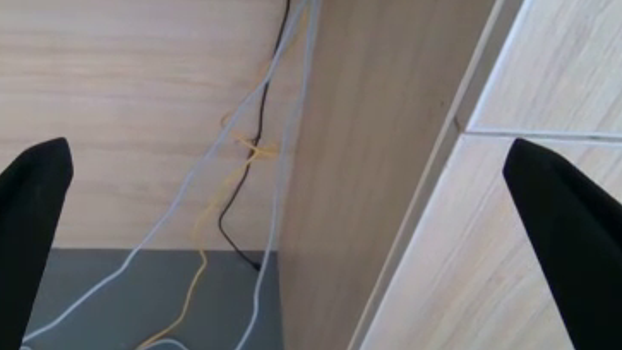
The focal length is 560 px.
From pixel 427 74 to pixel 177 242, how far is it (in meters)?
0.93

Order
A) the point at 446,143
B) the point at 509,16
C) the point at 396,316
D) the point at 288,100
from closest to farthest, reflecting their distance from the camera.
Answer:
the point at 509,16, the point at 446,143, the point at 396,316, the point at 288,100

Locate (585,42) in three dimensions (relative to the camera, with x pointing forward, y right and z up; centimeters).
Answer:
(33.7, 15.2, 7.4)

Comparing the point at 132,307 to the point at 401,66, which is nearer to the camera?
the point at 401,66

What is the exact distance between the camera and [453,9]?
40.2cm

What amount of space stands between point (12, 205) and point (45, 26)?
0.88m

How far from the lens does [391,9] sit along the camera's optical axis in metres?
0.55

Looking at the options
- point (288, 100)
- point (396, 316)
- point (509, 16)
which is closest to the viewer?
point (509, 16)

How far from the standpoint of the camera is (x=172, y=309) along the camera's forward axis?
117.9 cm

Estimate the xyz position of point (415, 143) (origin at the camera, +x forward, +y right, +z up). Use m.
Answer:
(0.466, 0.082, 0.025)

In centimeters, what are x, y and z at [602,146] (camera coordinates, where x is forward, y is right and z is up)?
(40.2, 19.2, 1.8)

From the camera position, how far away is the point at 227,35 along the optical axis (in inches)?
35.47

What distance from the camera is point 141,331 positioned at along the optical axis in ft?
3.74

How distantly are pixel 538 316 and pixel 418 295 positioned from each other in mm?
132

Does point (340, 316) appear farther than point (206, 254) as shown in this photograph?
No

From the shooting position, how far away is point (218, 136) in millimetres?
1054

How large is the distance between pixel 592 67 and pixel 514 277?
0.746 ft

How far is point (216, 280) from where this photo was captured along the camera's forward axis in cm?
123.2

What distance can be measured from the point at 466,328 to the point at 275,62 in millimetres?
526

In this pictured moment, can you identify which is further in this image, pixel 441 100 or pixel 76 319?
pixel 76 319

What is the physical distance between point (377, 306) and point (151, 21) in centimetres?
57.7

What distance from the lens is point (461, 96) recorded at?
386 mm

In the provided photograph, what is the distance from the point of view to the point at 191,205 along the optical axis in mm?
1176
